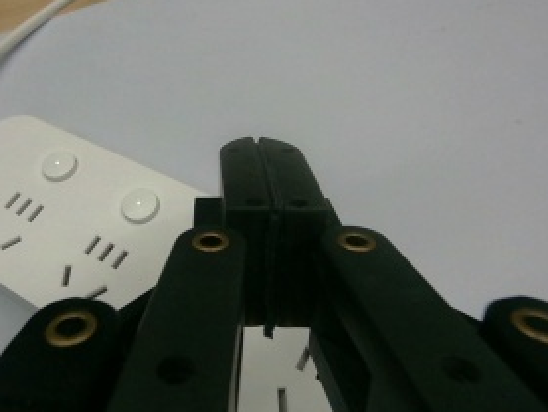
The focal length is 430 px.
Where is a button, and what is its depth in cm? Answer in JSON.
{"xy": [141, 205], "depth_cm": 16.6}
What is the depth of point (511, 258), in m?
0.18
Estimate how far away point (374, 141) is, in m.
0.22
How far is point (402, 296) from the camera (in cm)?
6.4
